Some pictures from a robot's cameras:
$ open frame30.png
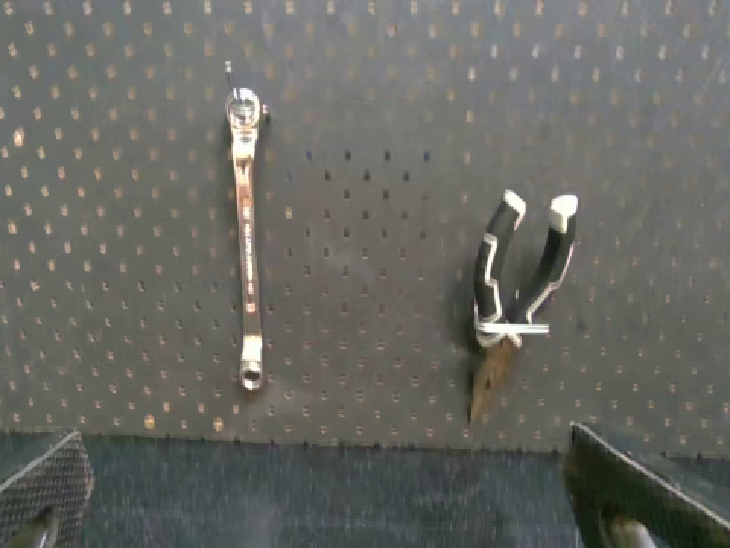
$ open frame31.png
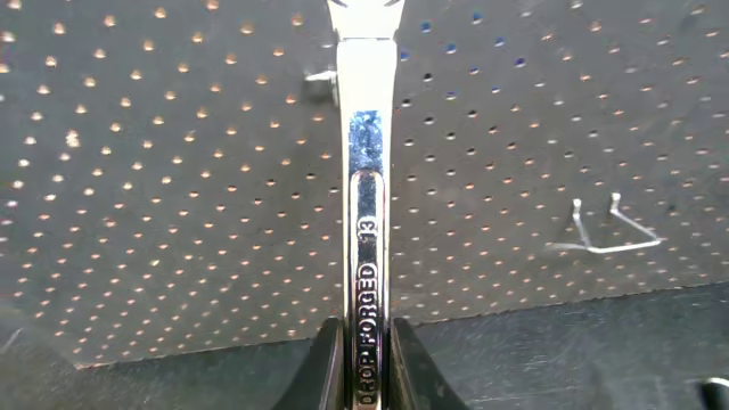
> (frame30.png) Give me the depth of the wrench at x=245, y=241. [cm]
32.6
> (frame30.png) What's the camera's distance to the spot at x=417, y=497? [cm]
33.0
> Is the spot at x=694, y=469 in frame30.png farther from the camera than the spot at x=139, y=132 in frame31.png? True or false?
True.
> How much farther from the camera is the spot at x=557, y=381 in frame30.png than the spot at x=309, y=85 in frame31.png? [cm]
16.2
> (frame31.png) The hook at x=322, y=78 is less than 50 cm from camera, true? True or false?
True.
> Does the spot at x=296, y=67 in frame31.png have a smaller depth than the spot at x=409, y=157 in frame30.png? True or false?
True.
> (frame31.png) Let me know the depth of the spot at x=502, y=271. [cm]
30.4
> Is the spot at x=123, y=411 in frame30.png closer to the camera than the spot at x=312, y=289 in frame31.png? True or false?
False.
